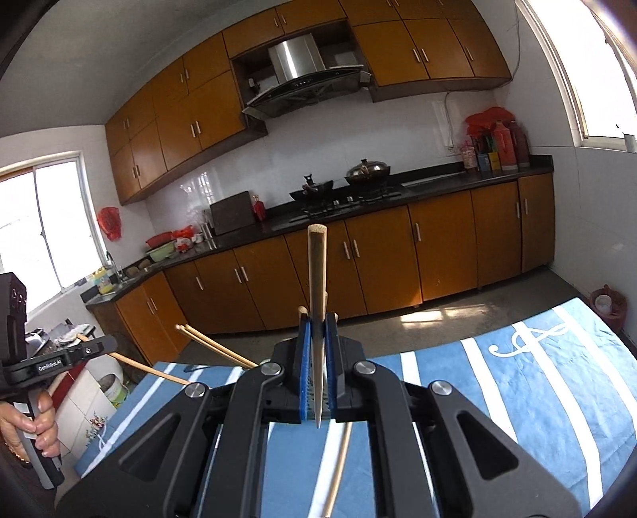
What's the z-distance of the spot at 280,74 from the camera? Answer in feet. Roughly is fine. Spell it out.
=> four feet
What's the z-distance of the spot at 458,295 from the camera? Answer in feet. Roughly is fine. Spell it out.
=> five feet
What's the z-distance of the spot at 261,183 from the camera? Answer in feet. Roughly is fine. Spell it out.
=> seven feet
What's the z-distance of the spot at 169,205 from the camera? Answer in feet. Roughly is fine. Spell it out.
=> seven feet
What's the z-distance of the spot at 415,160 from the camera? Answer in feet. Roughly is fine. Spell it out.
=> six feet
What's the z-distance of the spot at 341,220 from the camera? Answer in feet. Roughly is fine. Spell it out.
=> five feet
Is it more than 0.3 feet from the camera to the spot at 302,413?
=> no
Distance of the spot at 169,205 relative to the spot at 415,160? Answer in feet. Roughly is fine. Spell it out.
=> eight feet
